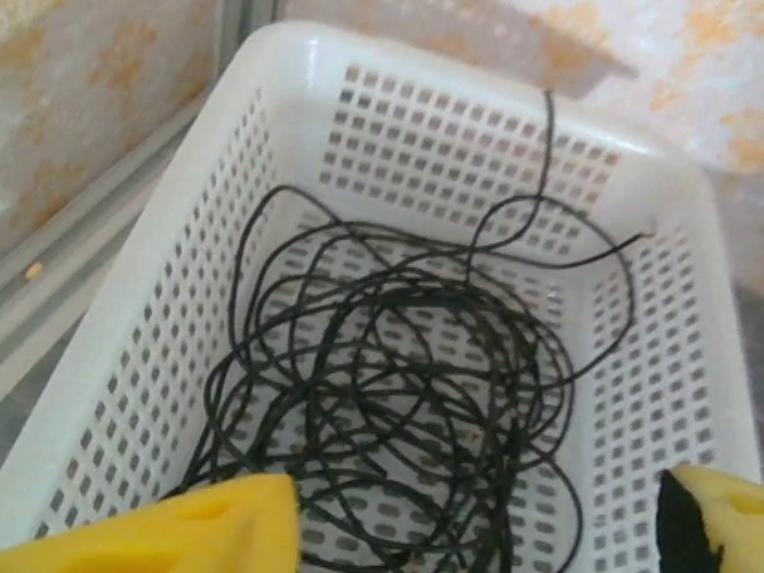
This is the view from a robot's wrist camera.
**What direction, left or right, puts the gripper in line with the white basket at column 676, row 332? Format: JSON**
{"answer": "right"}

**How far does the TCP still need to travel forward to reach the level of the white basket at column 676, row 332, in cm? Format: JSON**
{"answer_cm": 23.8}

